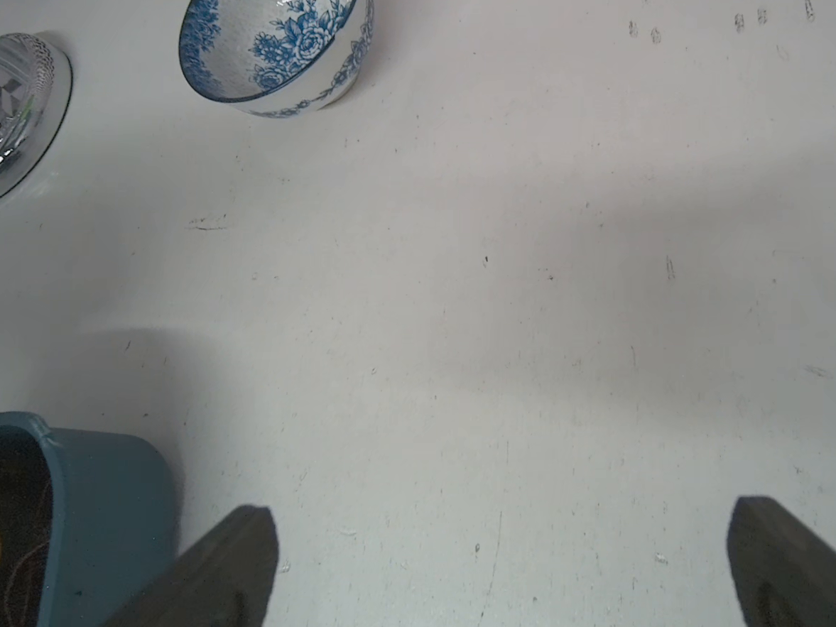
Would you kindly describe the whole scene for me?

A scuffed white surface fills most of the view, with a floral-patterned bowl near the top and part of a clear, patterned dish at the left edge. A blue container sits partly in view at the lower left. Two blurry dark gripper fingers reach in from the bottom corners.

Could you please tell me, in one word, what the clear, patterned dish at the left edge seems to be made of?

Glass

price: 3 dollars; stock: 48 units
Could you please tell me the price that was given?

3 dollars

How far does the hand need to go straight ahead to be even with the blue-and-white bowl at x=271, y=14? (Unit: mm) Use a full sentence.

To be level with the blue-and-white bowl at x=271, y=14, the gripper must still advance 279mm.

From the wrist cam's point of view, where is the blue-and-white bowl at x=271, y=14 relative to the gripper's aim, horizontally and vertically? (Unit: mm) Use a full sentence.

Lining the jaws up with the blue-and-white bowl at x=271, y=14 requires a translation of 136mm left and 76mm up.

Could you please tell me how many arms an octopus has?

An octopus has eight arms.

